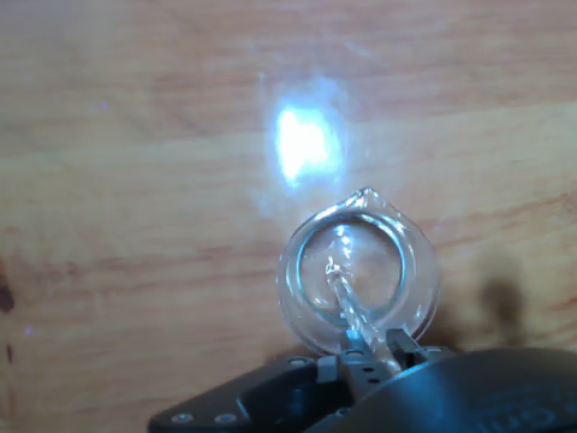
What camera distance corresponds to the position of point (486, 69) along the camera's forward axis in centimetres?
39.0

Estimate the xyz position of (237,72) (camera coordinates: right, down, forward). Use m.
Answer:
(-0.038, -0.106, 0.401)

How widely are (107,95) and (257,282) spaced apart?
17.9 centimetres

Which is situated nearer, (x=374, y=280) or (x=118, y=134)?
(x=374, y=280)

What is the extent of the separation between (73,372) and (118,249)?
99 millimetres

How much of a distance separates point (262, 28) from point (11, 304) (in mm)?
281

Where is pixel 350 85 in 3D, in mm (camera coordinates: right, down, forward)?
(45, -95, 396)

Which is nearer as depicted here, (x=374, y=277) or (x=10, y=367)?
(x=374, y=277)

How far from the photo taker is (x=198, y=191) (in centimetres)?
40.4

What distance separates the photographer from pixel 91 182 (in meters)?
0.408

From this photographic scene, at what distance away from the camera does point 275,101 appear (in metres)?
0.400

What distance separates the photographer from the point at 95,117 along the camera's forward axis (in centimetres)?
40.8

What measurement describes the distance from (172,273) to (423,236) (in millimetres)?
186

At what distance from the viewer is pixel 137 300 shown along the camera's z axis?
0.407m

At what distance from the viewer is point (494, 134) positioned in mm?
390

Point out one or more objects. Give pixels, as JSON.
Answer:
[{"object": "glass rod", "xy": [346, 300]}, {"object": "beaker", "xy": [357, 277]}]

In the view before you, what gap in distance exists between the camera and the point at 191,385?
40.4cm
